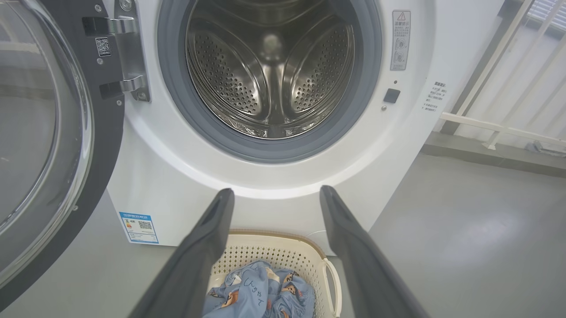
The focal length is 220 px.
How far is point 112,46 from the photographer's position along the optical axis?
24.9cm

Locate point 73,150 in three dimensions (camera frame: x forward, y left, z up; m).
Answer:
(0.231, 0.229, 0.004)

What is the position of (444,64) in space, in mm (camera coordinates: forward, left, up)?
(316, -238, 132)

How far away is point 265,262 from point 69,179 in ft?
1.27

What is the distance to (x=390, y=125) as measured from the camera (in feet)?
1.24

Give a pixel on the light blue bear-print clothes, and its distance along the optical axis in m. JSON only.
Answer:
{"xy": [260, 293], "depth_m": 0.404}

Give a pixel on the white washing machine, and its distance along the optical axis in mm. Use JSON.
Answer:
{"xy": [177, 176], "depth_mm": 399}

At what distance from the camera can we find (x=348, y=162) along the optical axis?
0.42 meters

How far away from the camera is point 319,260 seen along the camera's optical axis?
17.86 inches

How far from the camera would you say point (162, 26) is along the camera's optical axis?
271mm

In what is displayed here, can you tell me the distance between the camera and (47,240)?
0.744ft

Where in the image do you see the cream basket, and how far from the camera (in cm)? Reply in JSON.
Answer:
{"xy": [287, 254], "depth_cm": 49.8}

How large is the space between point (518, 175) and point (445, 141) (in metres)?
0.47

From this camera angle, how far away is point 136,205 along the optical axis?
1.434 feet

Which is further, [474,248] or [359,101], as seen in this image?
[474,248]

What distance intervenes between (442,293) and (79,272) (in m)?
0.87

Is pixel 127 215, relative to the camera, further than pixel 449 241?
No

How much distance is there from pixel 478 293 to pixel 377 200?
456mm

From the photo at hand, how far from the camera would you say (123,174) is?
393mm

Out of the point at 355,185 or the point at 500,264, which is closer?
the point at 355,185
